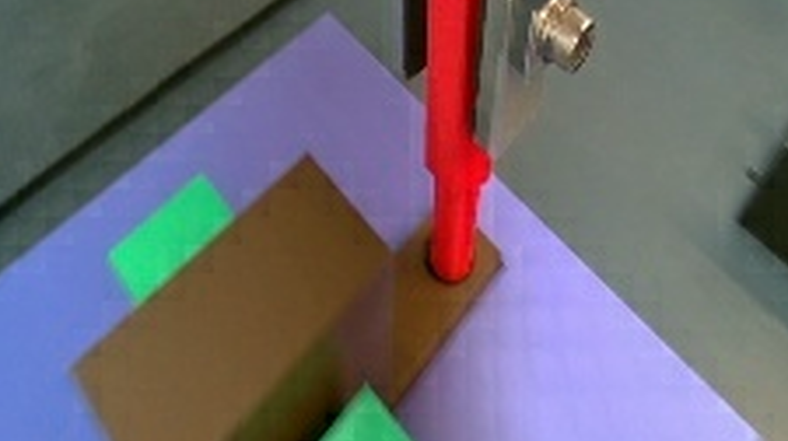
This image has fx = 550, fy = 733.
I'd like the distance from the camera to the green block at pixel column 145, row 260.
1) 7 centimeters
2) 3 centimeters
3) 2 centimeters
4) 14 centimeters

4

